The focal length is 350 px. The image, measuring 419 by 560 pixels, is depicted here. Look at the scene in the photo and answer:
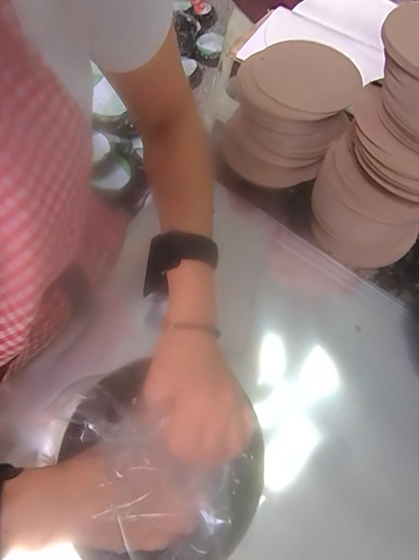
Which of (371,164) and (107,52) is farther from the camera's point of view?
(371,164)

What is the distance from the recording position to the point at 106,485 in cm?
26.6

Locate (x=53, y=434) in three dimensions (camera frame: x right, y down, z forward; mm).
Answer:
(-186, 185, 422)

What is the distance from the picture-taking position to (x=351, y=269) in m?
0.485

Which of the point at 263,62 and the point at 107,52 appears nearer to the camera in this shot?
the point at 107,52

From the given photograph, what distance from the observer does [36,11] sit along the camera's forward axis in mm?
198

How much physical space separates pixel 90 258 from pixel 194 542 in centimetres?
28.6

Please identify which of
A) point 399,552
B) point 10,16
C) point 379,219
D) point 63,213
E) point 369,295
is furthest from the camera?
point 369,295

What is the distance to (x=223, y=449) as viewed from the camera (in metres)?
0.266

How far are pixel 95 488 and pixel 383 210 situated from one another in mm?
391

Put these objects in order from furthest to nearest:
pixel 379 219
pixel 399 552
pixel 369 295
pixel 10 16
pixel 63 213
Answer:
pixel 369 295
pixel 379 219
pixel 399 552
pixel 63 213
pixel 10 16

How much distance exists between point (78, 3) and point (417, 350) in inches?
18.27

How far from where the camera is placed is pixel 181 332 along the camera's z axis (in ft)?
0.992

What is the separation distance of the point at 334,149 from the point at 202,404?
1.081 ft

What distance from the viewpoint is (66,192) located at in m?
0.243

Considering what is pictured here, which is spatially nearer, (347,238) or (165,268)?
(165,268)

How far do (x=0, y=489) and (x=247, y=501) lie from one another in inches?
7.47

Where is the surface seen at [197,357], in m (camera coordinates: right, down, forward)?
(-0.010, 0.063, 0.288)

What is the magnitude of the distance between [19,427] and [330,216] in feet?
1.490

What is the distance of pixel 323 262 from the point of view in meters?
0.480

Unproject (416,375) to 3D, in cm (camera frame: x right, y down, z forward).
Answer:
(24.5, 11.3, 41.5)

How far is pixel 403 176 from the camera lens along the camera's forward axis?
35.9cm

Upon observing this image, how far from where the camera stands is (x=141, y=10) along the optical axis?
0.238m
